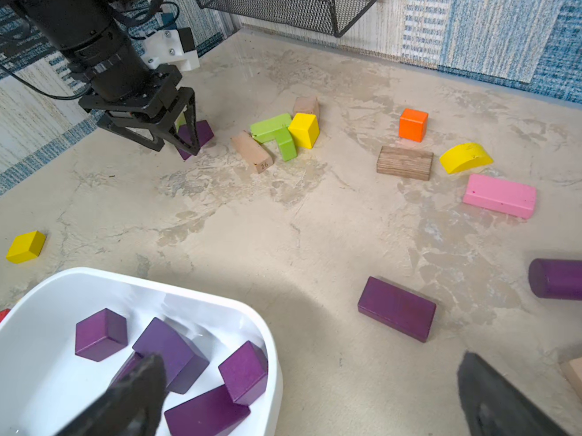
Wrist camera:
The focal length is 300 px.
Q1. Suppose the image is cut down the middle and the two halves trade places. Would the purple bar then sit in the right-hand half?
A1. No

Q2. Which half, bottom or top, does the purple bar occupy after the frame is given a three-quarter turn clockwise?
A2. Top

